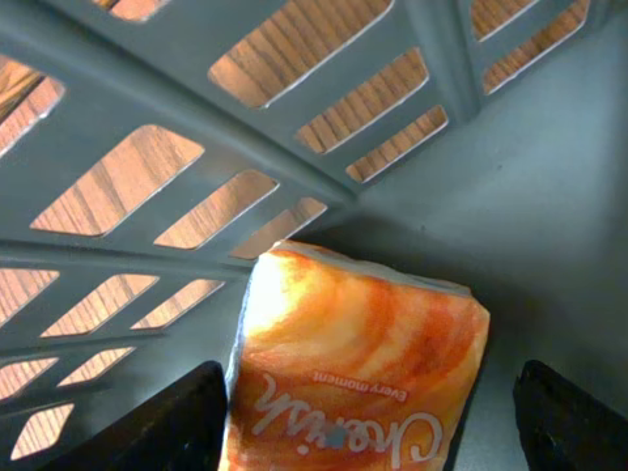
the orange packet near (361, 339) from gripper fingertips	0.014 meters.
